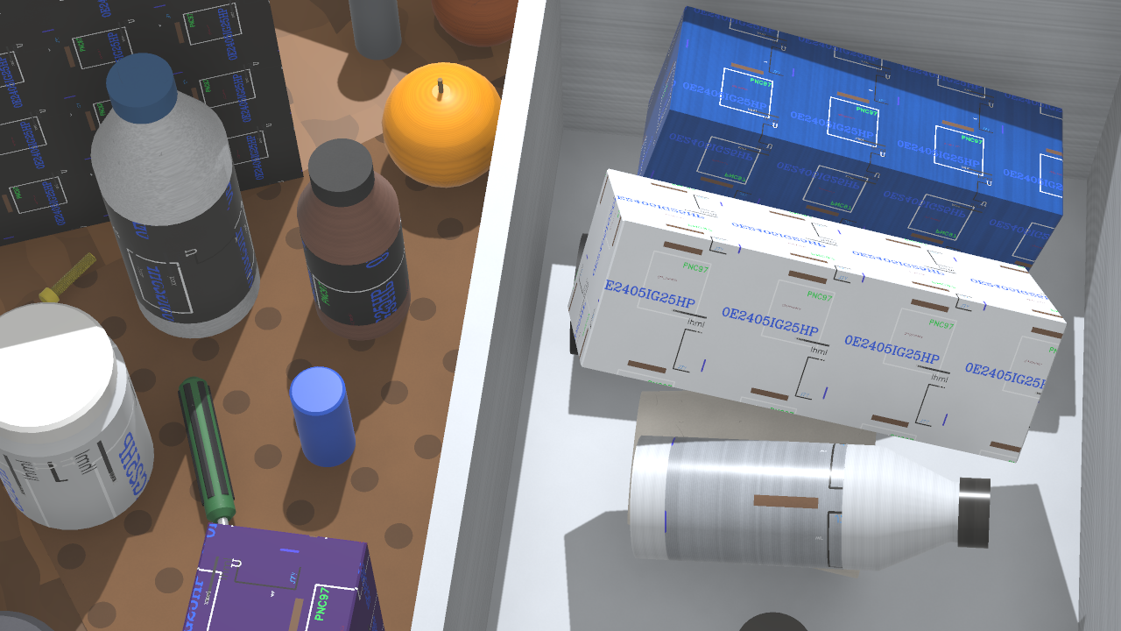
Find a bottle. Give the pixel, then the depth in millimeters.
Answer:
[174,202], 1094 millimeters

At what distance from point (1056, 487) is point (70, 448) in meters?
0.468

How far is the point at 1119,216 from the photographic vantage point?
1.112 m

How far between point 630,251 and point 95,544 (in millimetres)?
322

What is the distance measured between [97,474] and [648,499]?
0.266 metres

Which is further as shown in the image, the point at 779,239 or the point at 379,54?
the point at 379,54

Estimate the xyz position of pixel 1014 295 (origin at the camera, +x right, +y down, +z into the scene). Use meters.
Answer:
(0.200, -0.009, 1.044)

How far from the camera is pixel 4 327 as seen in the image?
42.70 inches

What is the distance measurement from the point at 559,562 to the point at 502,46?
1.014ft

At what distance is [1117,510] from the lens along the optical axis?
1034 millimetres

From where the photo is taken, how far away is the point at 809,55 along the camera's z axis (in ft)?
3.731

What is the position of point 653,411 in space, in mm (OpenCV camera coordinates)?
(43, 44, 1086)

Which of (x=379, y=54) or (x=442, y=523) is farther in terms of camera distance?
(x=379, y=54)

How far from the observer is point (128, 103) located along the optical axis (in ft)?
3.463

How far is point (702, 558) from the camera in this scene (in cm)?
103.1

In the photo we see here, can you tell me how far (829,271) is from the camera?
1.008m

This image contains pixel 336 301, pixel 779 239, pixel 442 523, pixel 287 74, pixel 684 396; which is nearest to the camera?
pixel 442 523

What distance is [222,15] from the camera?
111.8 cm
